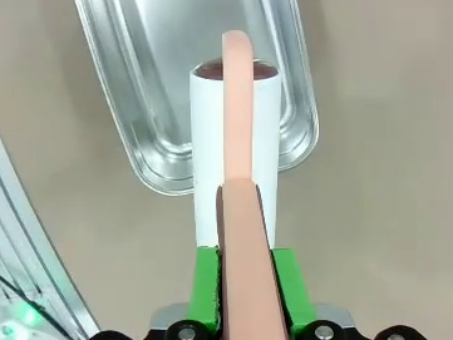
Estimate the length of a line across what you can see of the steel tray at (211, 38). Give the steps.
Actual span ≈ 12.8 cm
Opposite edges: (97, 67), (299, 17)
Span in the image = √((299 - 97)² + (67 - 17)²) = 208 px
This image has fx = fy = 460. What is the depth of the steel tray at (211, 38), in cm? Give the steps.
Distance from the camera = focal length × actual span / span in the image = 460 × 12.8 / 208 = 28.3 cm
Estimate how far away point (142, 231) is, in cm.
38.4
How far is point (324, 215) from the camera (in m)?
0.393
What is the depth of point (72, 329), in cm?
61.4
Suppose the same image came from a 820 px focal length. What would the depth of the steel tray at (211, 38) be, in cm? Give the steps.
Distance from the camera = focal length × actual span / span in the image = 820 × 12.8 / 208 = 50.5 cm
